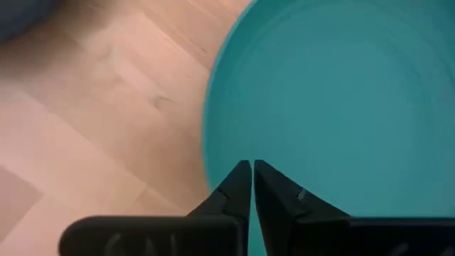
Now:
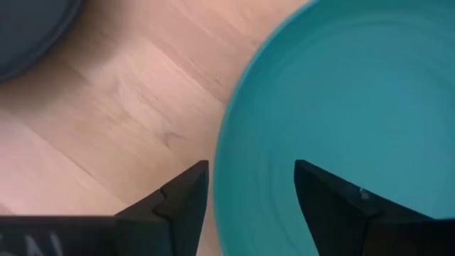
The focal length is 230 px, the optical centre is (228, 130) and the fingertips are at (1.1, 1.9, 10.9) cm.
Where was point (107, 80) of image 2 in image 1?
[101, 46]
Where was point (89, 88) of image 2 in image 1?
[83, 54]
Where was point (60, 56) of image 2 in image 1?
[52, 21]
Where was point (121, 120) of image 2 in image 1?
[115, 85]
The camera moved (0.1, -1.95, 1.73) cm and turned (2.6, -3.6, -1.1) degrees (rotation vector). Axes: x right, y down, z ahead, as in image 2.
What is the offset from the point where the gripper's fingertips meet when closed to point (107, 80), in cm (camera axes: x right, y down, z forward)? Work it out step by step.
In image 1: (101, 46)
Lens distortion: small
Without the rotation = (101, 46) rotated by (-2.6, 3.6, 1.1) degrees = (122, 58)
Parallax in y = 58 - 80 = -22 px
Pixels from centre = 58 - 130 = -72 px
Depth = (focal length * move down - pixels from centre * move ahead) / parallax = (230 * (-1.95) - (-72) * 1.73) / (-22) = (-448.5 - (-124.56)) / (-22) = -323.94 / (-22) = 14.7 cm
Right of the camera = (x - centre x) * depth / focal length = (107 - 228) * 14.7 / 230 = -7.7 cm
Down from the camera = (y - centre y) * depth / focal length = (80 - 130) * 14.7 / 230 = -3.2 cm
Offset = (right, down, depth) - fingertips = (-7.7, -3.2, 14.7) - (1.1, 1.9, 10.9) = (-8.8, -5.1, 3.8) cm
Would closing now pinch that exact spot? no
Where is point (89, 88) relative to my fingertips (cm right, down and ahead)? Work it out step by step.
In image 1: (83, 54)
Lens distortion: small
Without the rotation = (83, 54) rotated by (-2.6, 3.6, 1.1) degrees = (106, 65)
Parallax in y = 65 - 88 = -23 px
Pixels from centre = 65 - 130 = -65 px
Depth = (focal length * move down - pixels from centre * move ahead) / parallax = (230 * (-1.95) - (-65) * 1.73) / (-23) = (-448.5 - (-112.45)) / (-23) = -336.05 / (-23) = 14.6 cm
Right of the camera = (x - centre x) * depth / focal length = (89 - 228) * 14.6 / 230 = -8.8 cm
Down from the camera = (y - centre y) * depth / focal length = (88 - 130) * 14.6 / 230 = -2.7 cm
Offset = (right, down, depth) - fingertips = (-8.8, -2.7, 14.6) - (1.1, 1.9, 10.9) = (-9.9, -4.6, 3.7) cm
Would closing now pinch that exact spot? no
